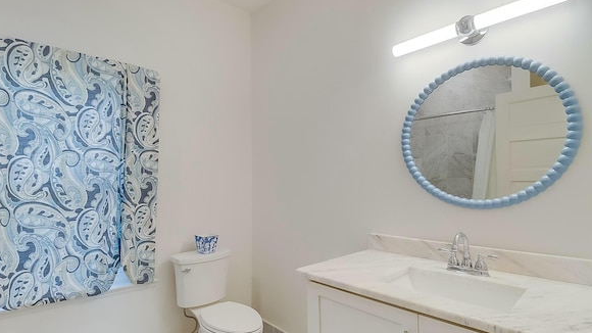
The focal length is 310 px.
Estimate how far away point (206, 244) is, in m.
2.09
